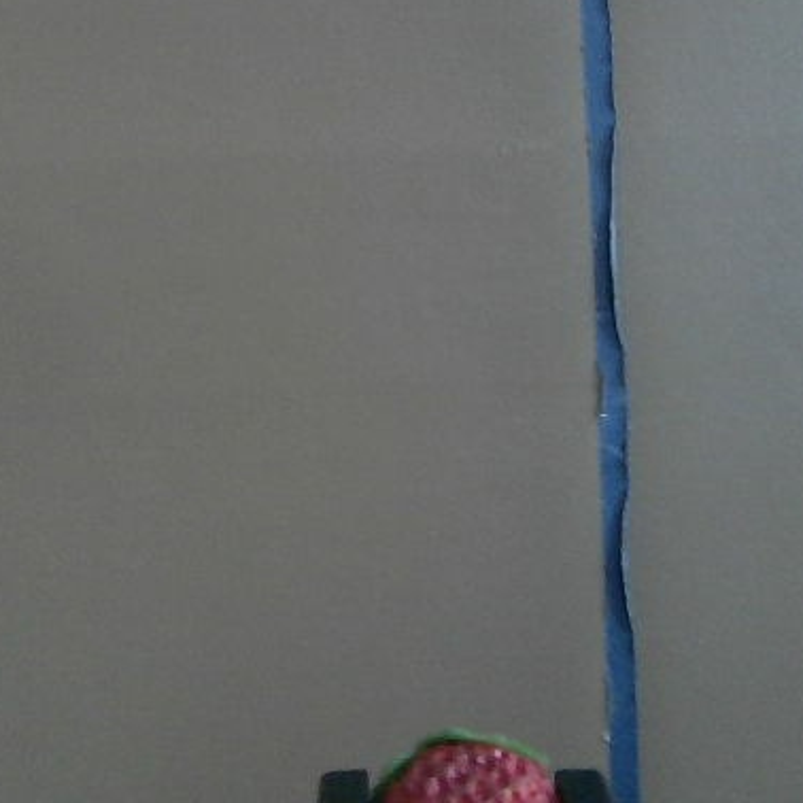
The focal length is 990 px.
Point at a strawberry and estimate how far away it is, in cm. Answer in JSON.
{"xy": [462, 765], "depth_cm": 14.9}
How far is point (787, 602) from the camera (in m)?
0.321
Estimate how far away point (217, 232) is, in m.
0.308
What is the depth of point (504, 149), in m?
0.315
